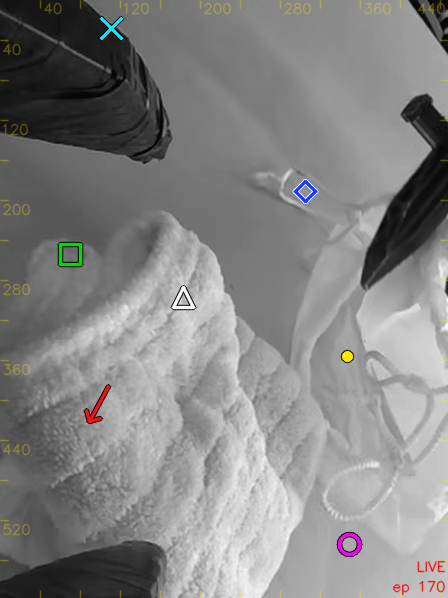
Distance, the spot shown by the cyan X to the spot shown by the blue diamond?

10.5 in

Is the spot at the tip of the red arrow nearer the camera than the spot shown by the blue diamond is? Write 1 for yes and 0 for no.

1

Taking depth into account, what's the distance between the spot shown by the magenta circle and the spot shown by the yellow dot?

3.0 in

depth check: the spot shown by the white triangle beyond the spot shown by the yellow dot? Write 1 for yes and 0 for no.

0

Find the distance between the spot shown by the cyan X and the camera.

2.8 in

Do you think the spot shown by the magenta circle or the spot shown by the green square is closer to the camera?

The spot shown by the green square

